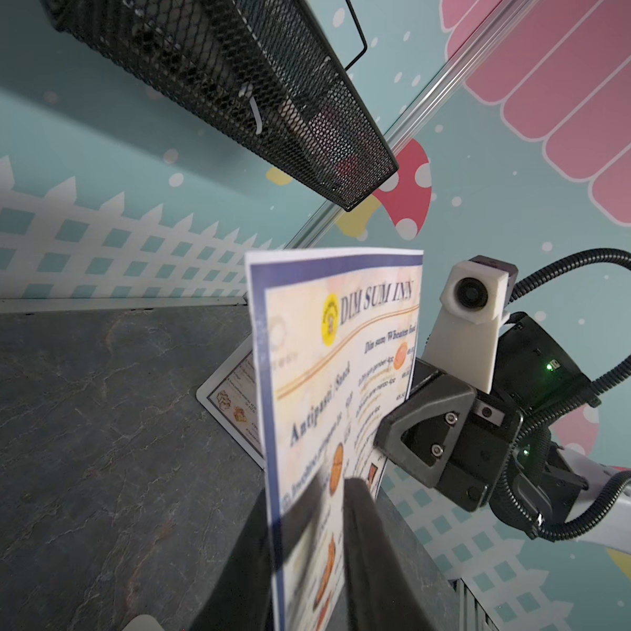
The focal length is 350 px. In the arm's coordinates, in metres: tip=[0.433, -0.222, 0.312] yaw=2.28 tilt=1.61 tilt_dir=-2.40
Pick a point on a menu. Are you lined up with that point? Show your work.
Menu: pixel (332, 301)
Spot straight below the gripper: (307, 505)
Gap right in the image ≈ -0.029 m (measured in the arm's xy plane; from this camera angle, the point appears right of the landing spot)
Gap up in the image ≈ 0.015 m
Image right, in the arm's axes = (cos(yaw), sin(yaw)) = (cos(2.28), sin(2.28)) = (-0.651, 0.759)
Image up, in the arm's axes = (-sin(yaw), cos(yaw)) = (-0.759, -0.651)
Move = gap right · image right + gap up · image up = -0.029 · (-0.651, 0.759) + 0.015 · (-0.759, -0.651) = (0.007, -0.032) m
Goal = tip + move = (0.433, -0.222) + (0.007, -0.032) = (0.440, -0.254) m
Length of the move = √(0.007² + (-0.032)²) = 0.033 m
Lined up (within 0.02 m)? 0.033 ≥ 0.02, so no
